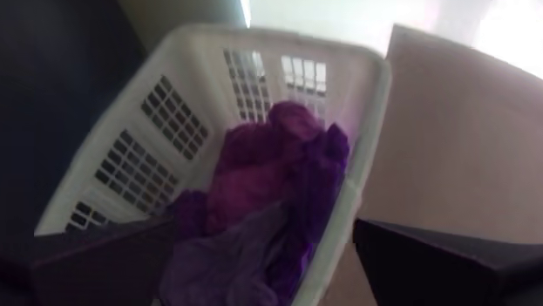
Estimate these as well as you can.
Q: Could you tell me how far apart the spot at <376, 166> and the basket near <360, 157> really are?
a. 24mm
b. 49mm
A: a
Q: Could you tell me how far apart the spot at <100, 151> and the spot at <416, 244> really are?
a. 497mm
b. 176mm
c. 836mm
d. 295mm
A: a
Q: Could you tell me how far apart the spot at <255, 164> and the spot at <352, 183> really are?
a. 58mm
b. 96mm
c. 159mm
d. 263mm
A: d
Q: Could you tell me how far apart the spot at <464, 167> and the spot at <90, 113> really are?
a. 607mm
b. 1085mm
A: b
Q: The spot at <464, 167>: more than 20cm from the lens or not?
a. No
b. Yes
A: b
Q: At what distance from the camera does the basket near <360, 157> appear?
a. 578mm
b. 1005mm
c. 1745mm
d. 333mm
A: d
